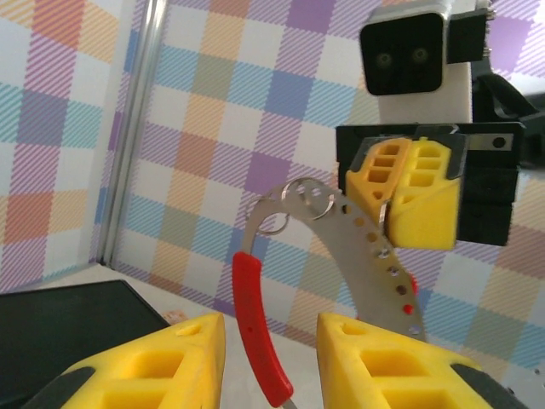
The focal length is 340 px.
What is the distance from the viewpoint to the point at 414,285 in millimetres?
137

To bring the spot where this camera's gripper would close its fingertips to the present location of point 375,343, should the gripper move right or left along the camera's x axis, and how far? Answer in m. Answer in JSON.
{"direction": "right", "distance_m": 0.023}

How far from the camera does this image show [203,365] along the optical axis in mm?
67

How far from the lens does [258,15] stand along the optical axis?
2.293 ft

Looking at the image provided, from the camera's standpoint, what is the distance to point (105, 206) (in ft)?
2.603

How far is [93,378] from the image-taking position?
0.061 m

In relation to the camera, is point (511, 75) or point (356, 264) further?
point (511, 75)

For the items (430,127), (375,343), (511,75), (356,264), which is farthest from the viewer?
(511,75)

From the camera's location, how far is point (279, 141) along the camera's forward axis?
0.719 metres

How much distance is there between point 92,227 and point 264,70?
528 millimetres

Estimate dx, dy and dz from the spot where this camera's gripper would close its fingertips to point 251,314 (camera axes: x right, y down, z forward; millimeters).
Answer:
(-8, 15, 60)

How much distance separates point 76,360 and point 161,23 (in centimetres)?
68.3

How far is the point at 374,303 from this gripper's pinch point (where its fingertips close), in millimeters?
64

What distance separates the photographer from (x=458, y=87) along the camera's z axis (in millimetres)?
180

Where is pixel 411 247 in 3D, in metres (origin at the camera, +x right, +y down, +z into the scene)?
(0.062, 0.018, 0.143)

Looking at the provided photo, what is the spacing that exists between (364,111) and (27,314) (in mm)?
651

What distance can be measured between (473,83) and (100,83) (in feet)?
2.186

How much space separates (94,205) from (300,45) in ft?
1.884

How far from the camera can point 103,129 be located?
717mm

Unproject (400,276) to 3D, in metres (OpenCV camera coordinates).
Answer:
(0.054, 0.029, 0.136)

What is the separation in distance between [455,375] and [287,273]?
2.271 ft

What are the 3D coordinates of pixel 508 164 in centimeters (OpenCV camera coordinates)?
(13.4, -2.3, 18.4)

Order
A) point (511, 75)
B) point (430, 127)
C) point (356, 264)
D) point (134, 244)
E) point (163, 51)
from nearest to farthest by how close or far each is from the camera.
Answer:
point (356, 264) → point (430, 127) → point (511, 75) → point (163, 51) → point (134, 244)

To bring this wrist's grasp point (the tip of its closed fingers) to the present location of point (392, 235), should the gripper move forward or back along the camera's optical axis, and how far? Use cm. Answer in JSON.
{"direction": "forward", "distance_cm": 4.6}

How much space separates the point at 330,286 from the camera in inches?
28.42

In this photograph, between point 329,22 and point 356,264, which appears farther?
point 329,22
